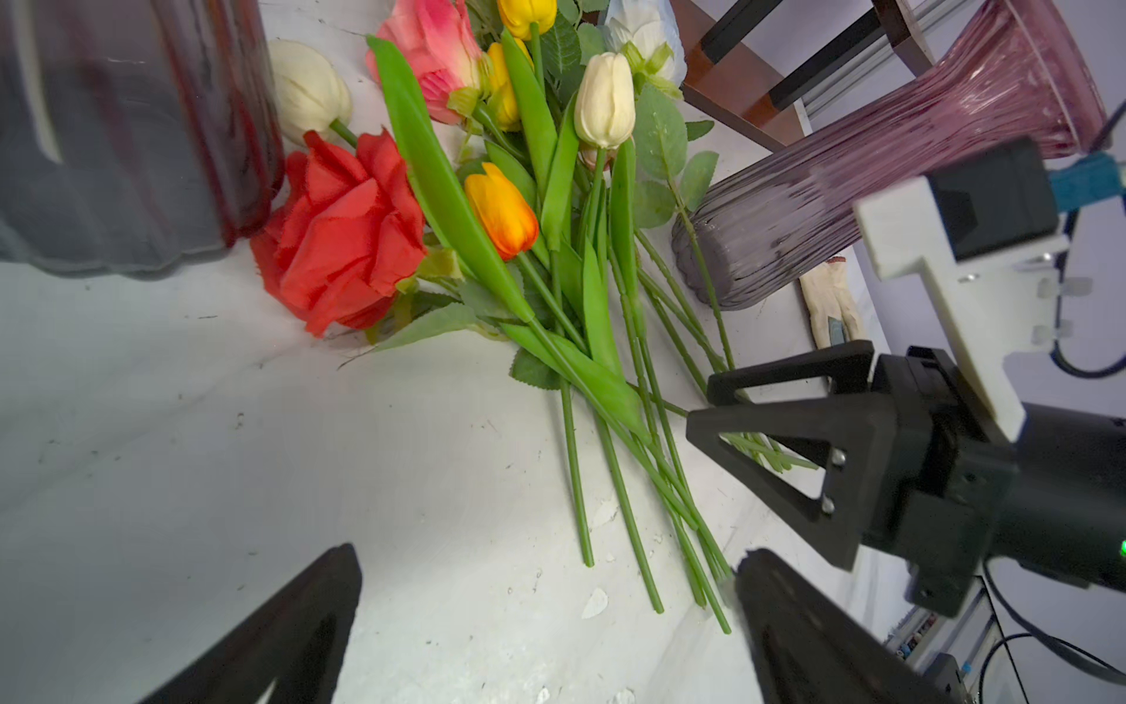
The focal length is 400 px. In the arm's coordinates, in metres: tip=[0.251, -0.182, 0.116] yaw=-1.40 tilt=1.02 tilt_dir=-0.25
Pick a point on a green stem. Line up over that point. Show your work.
Green stem: at (338, 125)
Where the gripper would land: (426, 556)
Gap right in the image ≈ -0.072 m
Gap up in the image ≈ 0.170 m
Image right, in the arm's axes = (cos(yaw), sin(yaw)) = (cos(-1.40), sin(-1.40)) = (0.170, -0.985)
Image up, in the arm's axes = (-sin(yaw), cos(yaw)) = (0.985, 0.170)
Move = gap right * image right + gap up * image up = -0.072 * (0.170, -0.985) + 0.170 * (0.985, 0.170) = (0.155, 0.100) m
Target = tip + move = (0.251, -0.182) + (0.155, 0.100) = (0.406, -0.082) m
Distance to move = sqrt(0.155^2 + 0.100^2) = 0.184 m
Lined up before the move (within 0.02 m)? 0.184 >= 0.02, so no
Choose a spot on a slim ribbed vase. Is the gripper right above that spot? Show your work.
Slim ribbed vase: at (1010, 84)
Where the gripper would land: (426, 556)
Gap right in the image ≈ 0.197 m
Gap up in the image ≈ 0.194 m
Image right, in the arm's axes = (cos(yaw), sin(yaw)) = (cos(-1.40), sin(-1.40)) = (0.170, -0.985)
Image up, in the arm's axes = (-sin(yaw), cos(yaw)) = (0.985, 0.170)
Move = gap right * image right + gap up * image up = 0.197 * (0.170, -0.985) + 0.194 * (0.985, 0.170) = (0.225, -0.161) m
Target = tip + move = (0.251, -0.182) + (0.225, -0.161) = (0.476, -0.343) m
Distance to move = sqrt(0.225^2 + (-0.161)^2) = 0.277 m
Lined up (within 0.02 m)? 0.277 >= 0.02, so no
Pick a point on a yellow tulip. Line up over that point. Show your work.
Yellow tulip: at (502, 211)
Where the gripper would land: (426, 556)
Gap right in the image ≈ 0.004 m
Gap up in the image ≈ 0.144 m
Image right, in the arm's axes = (cos(yaw), sin(yaw)) = (cos(-1.40), sin(-1.40)) = (0.170, -0.985)
Image up, in the arm's axes = (-sin(yaw), cos(yaw)) = (0.985, 0.170)
Move = gap right * image right + gap up * image up = 0.004 * (0.170, -0.985) + 0.144 * (0.985, 0.170) = (0.143, 0.021) m
Target = tip + move = (0.251, -0.182) + (0.143, 0.021) = (0.394, -0.161) m
Distance to move = sqrt(0.143^2 + 0.021^2) = 0.145 m
Lined up before the move (within 0.02 m)? 0.145 >= 0.02, so no
